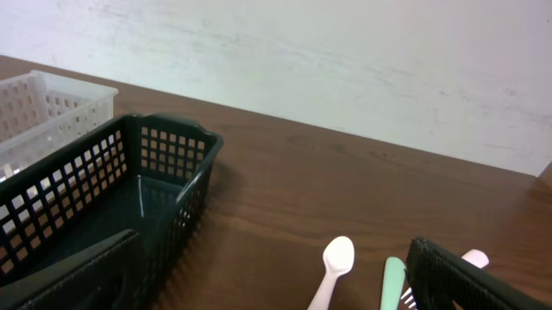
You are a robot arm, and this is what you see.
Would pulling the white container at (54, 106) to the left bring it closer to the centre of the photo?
no
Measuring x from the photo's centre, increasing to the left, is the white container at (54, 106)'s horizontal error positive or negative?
positive
